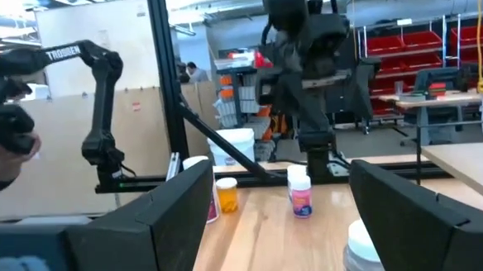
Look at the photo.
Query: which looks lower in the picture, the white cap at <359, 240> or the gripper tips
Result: The white cap at <359, 240>
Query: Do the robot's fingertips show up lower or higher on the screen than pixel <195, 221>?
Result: Higher
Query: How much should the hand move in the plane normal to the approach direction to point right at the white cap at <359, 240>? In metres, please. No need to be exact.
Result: Right by 0.09 m; down by 0.15 m
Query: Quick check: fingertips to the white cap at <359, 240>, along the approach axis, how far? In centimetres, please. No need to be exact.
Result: Roughly 11 cm
